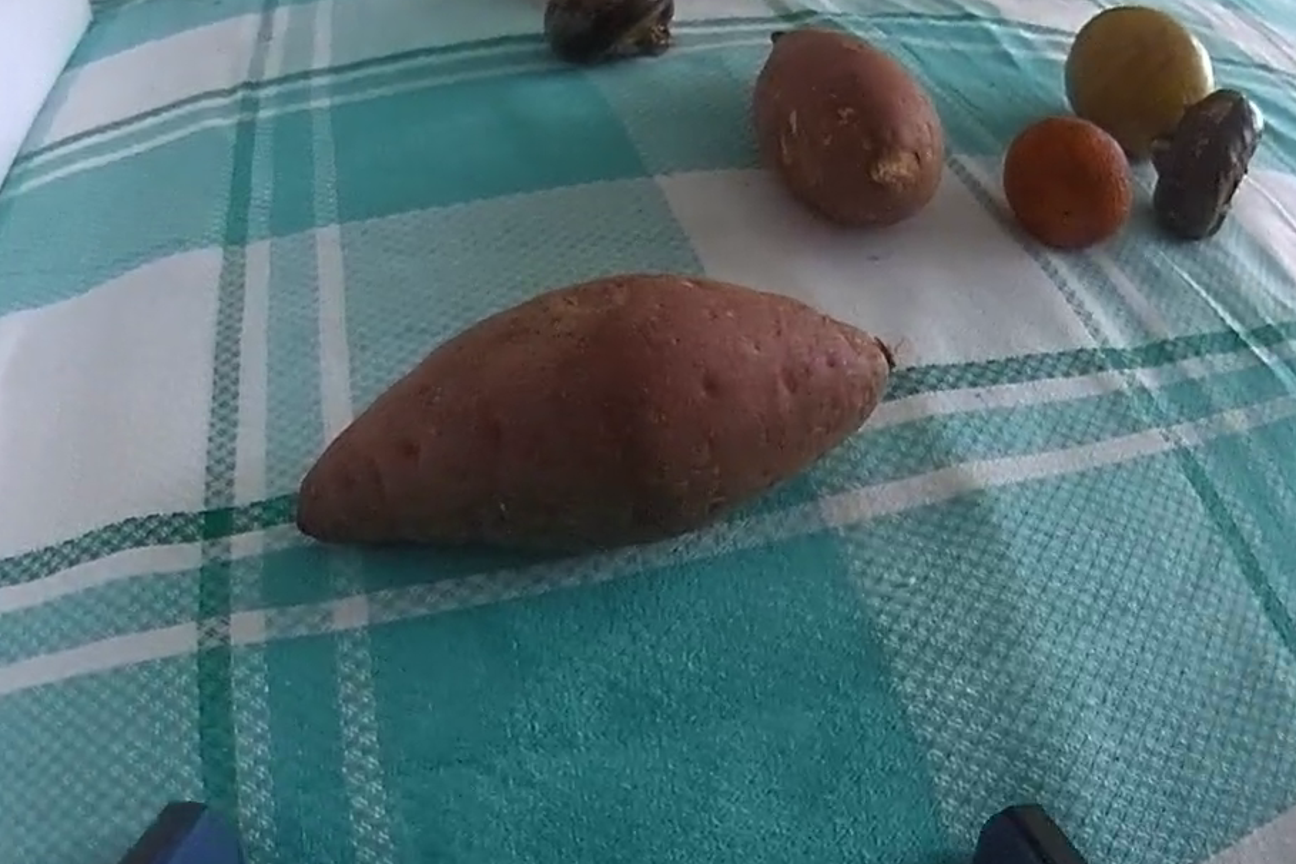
| the dark wrinkled fruit near column 1204, row 163 range from camera | 170 mm. |
| the yellow-green fruit near column 1138, row 70 range from camera | 188 mm. |
| the large sweet potato range from camera | 115 mm. |
| the mandarin range from camera | 166 mm. |
